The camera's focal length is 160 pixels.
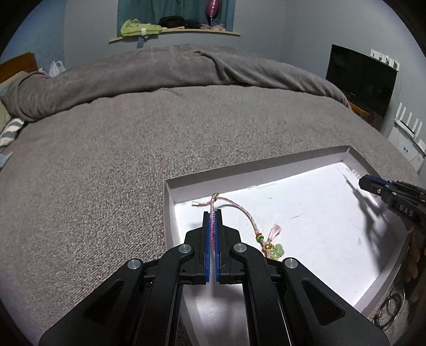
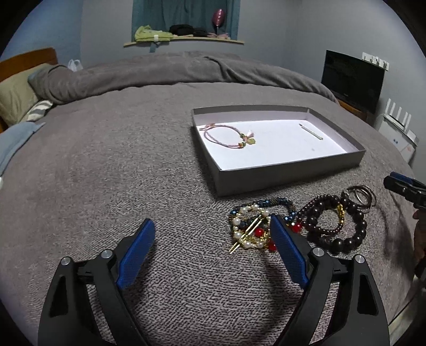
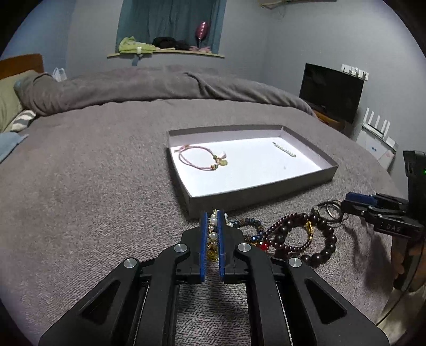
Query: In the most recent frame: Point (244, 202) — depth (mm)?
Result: 190
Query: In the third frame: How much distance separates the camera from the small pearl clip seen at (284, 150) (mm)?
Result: 343
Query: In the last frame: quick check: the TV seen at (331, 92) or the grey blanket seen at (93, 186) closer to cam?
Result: grey blanket
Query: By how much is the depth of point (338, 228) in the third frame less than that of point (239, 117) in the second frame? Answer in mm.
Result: 142
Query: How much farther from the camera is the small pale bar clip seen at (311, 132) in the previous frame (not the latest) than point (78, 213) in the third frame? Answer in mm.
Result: 144
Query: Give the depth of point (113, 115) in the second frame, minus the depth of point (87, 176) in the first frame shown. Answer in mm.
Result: 162
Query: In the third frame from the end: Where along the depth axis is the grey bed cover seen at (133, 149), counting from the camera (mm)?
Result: 234
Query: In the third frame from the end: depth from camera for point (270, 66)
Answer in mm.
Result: 518
